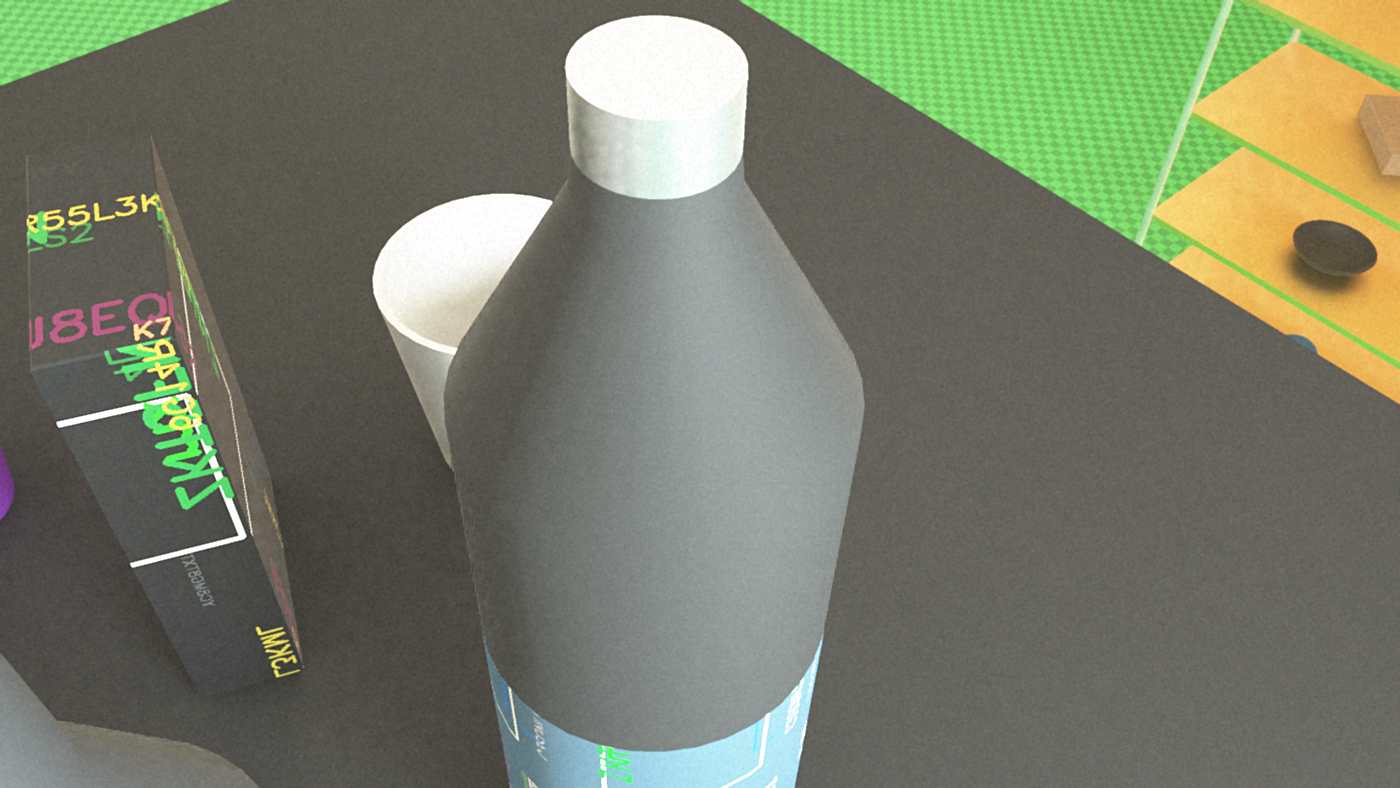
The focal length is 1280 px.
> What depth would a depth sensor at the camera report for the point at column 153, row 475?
38.5cm
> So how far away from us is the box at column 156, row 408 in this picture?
36.6cm
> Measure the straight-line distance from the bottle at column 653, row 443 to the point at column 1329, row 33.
118.9cm
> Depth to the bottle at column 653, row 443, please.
23.3cm
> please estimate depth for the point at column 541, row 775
32.9cm
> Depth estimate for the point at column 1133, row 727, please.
47.7cm
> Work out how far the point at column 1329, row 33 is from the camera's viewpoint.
120.1cm
